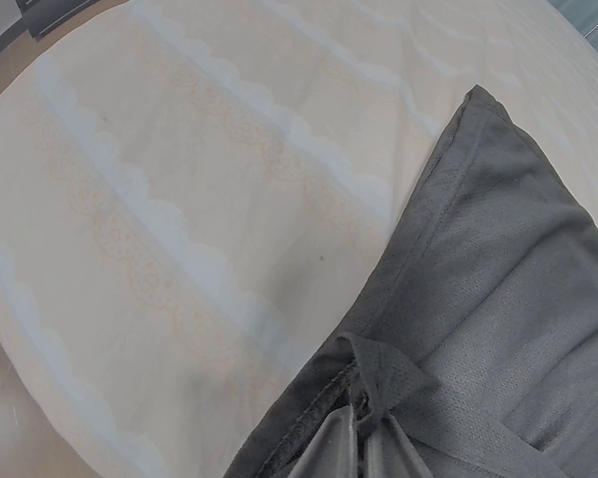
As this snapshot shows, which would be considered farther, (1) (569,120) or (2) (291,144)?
(1) (569,120)

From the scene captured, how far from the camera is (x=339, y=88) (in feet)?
0.494

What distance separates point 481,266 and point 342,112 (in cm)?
11.2

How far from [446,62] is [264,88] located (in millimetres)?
157

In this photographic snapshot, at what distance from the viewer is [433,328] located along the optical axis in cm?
9.7

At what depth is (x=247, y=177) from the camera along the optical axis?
124 millimetres

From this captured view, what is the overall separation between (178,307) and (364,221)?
0.089 meters

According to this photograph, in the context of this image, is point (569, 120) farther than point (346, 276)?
Yes

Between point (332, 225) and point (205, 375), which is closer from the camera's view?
point (205, 375)

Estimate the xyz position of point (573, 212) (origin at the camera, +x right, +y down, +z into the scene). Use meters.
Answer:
(0.186, -0.027, 0.121)

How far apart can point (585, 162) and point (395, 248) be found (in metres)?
0.274

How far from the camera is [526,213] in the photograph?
0.380ft

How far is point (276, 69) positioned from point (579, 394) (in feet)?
0.911

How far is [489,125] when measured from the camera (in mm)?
129

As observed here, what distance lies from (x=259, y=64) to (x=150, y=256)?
0.125 meters

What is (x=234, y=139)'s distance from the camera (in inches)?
5.12

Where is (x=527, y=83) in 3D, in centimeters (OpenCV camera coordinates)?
(23.0, -18.2, 19.7)

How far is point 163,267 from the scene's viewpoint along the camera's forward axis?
0.107 m

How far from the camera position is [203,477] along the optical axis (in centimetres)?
7.7

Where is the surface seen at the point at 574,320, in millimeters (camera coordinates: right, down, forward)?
(170, 46, 101)

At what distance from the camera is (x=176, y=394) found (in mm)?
89
